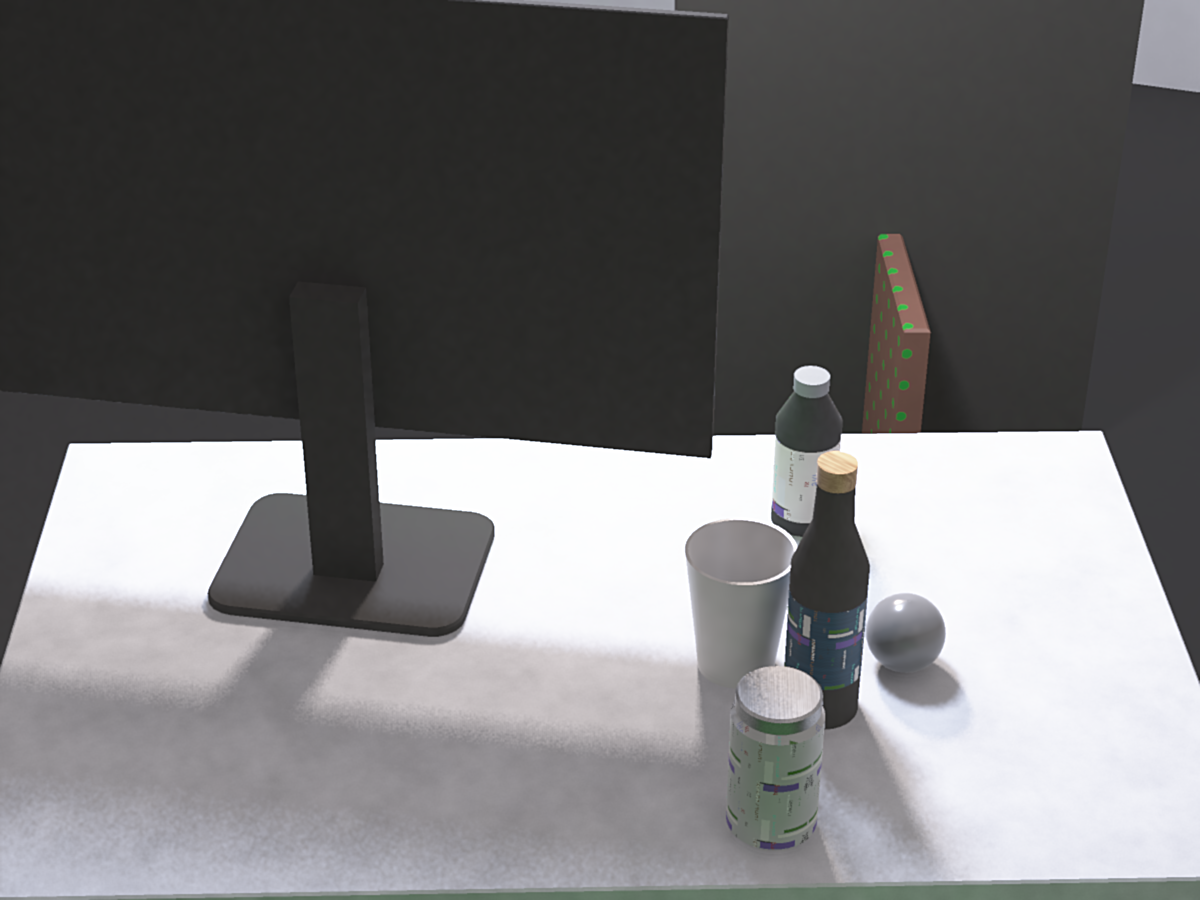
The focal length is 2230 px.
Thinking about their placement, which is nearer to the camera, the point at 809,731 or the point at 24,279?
the point at 809,731

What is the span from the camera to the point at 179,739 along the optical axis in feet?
5.651

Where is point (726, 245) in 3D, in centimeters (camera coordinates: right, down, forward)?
(18.5, -29.9, 325.9)

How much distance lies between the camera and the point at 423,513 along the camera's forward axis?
1.956 metres

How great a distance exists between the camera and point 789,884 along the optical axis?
1595 millimetres

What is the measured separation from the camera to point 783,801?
1.589m

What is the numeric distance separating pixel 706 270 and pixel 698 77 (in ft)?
0.517

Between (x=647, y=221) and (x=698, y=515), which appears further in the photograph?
(x=698, y=515)

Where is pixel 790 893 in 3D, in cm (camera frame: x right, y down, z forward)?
(13.7, 31.8, 159.8)

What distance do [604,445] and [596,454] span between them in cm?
26.1

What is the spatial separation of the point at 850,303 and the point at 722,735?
5.491 ft

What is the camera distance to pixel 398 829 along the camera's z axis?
5.382 ft

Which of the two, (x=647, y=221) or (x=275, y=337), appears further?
(x=275, y=337)

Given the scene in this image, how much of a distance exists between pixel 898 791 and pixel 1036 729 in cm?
13.5

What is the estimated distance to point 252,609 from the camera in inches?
72.55

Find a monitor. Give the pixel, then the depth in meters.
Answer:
(366, 250), 1.726 meters

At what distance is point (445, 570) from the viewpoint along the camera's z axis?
188.7 cm

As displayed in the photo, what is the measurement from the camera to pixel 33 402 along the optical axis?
3.584 metres
